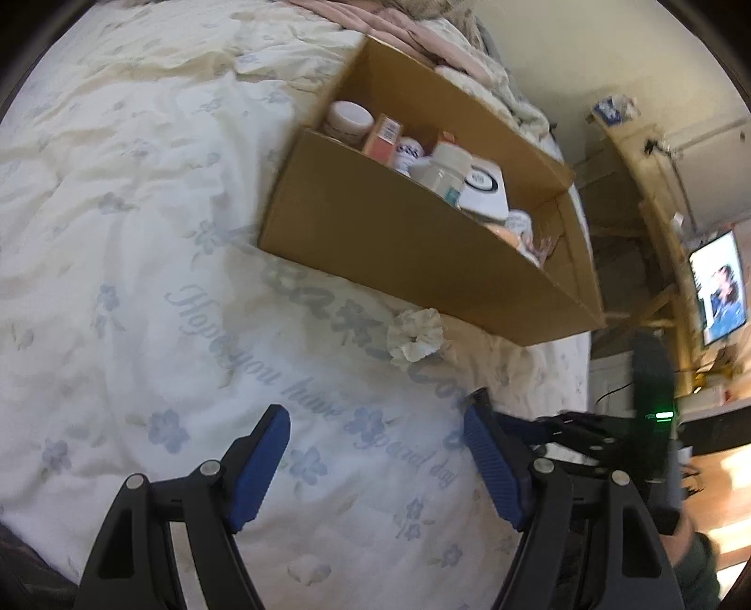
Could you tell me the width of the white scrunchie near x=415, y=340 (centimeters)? Maybe 4.4 cm.
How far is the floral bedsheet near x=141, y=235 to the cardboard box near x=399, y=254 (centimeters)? That's roughly 17.0 cm.
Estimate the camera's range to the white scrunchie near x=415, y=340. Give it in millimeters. 198 mm or so.
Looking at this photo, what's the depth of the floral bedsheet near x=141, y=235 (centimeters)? Around 13.5 cm.
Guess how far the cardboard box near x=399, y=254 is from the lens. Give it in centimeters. Estimated at 16.4 cm.
